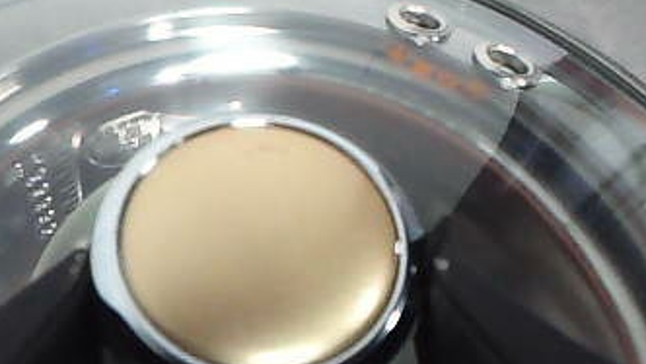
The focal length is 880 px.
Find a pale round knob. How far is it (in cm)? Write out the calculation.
Pixel: (257, 242)
Edges: (165, 153), (354, 341)
Size in pixels = √((354 − 165)² + (341 − 153)²) = 267 px
Physical size ≈ 3.5 cm
Distance from the camera = focal length × physical size ÷ size in pixels = 880 × 3.5 ÷ 267 = 11.5 cm
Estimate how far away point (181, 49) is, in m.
0.195
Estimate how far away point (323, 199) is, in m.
0.114
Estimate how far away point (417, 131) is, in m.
0.189
